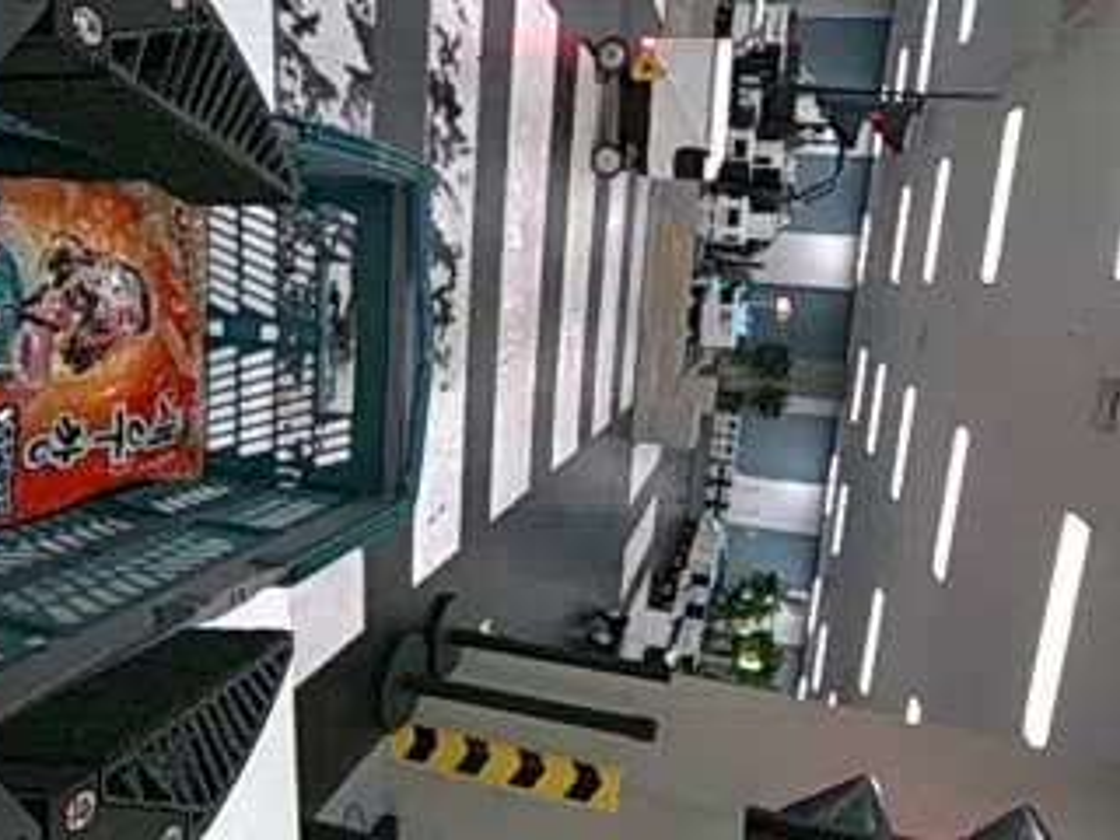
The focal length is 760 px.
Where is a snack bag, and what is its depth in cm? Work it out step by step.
Position in the image: (75, 257)
Endpoints: (70, 184), (77, 499)
Size in pixels = sqrt((77 - 70)^2 + (499 - 184)^2) = 315 px
True size ≈ 14.8 cm
Distance from the camera = focal length * true size / size in pixels = 760 * 14.8 / 315 = 35.7 cm
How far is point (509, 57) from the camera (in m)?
2.903
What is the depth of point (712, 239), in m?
9.007
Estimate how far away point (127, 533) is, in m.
0.362
